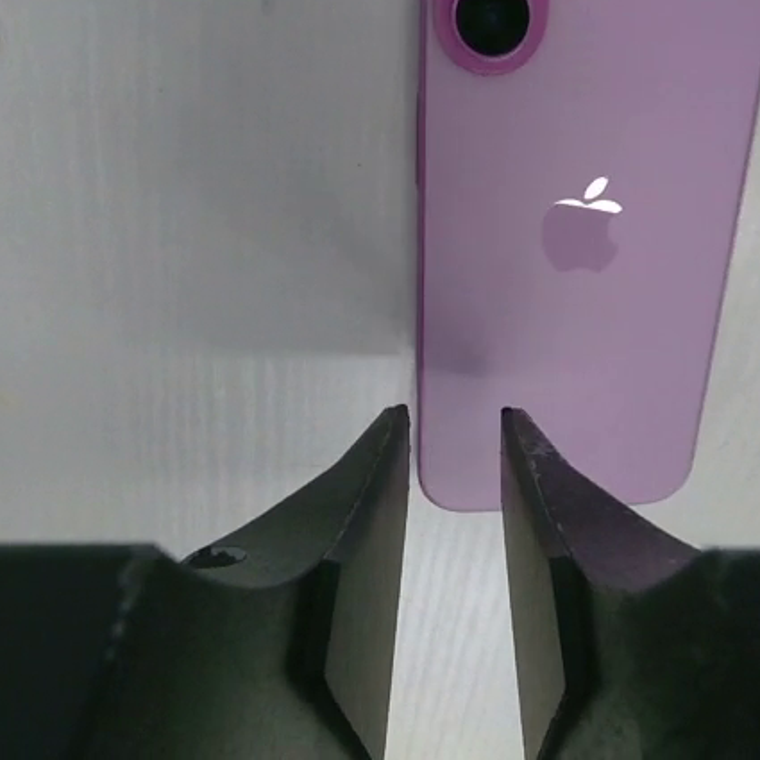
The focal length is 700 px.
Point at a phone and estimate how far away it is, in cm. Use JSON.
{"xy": [598, 31], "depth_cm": 14.3}
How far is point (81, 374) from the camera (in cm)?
16.4
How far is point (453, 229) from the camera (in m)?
0.16
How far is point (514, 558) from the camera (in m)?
0.12
